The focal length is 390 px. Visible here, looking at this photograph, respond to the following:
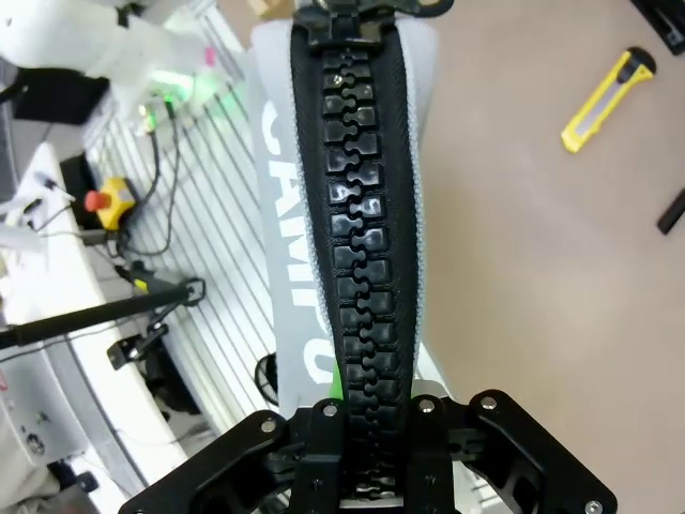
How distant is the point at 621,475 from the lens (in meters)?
0.32

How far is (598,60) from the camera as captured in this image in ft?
0.93

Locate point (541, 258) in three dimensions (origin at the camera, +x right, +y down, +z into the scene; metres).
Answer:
(0.186, -0.006, 0.336)

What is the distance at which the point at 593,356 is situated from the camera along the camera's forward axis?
0.32m

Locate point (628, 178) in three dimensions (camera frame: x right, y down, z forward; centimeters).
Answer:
(26.9, -8.2, 29.3)

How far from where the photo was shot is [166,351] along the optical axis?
0.72 meters

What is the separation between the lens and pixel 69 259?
65.2 cm

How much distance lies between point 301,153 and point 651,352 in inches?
15.72

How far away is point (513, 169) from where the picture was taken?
336 mm

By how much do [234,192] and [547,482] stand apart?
23.98 inches

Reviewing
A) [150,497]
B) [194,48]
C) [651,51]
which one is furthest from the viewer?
[194,48]

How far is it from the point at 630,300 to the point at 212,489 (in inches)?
15.06

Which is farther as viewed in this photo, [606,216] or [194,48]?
[194,48]

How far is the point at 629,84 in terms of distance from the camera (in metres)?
0.27

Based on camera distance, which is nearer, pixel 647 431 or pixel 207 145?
pixel 647 431

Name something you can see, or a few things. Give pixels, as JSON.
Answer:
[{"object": "grey pouch", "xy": [289, 213]}]

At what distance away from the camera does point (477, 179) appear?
350 millimetres
